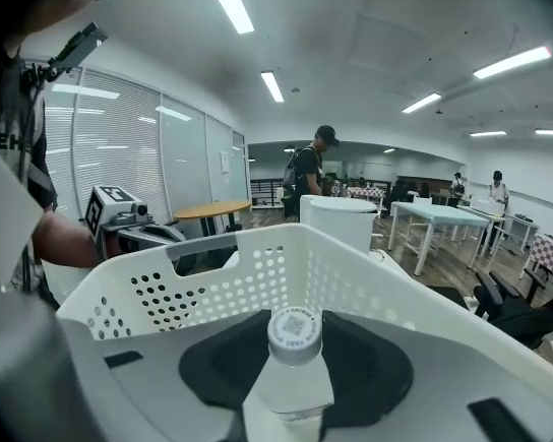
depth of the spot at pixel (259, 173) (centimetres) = 592.0
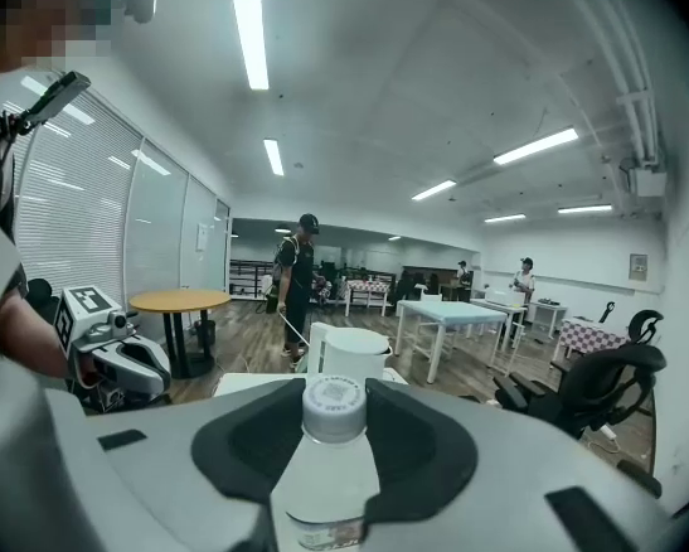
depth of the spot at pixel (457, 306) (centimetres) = 229.8
